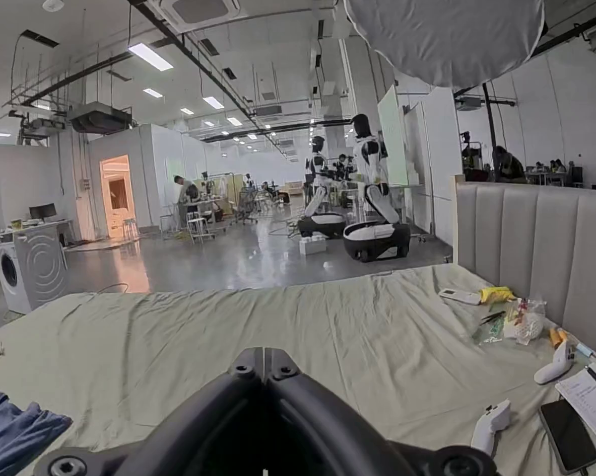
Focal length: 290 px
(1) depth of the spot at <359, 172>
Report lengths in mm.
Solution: 2985 millimeters or so.
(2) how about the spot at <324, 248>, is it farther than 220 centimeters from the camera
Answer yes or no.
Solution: Yes.
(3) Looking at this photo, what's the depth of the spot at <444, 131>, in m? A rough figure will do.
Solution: Somewhere near 2.63 meters.
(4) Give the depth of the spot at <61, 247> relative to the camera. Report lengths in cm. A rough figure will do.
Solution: It's 224 centimeters away.
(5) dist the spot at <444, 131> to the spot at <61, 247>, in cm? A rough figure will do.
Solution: I get 415 centimeters.
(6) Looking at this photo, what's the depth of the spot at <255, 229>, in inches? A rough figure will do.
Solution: 238 inches, roughly.
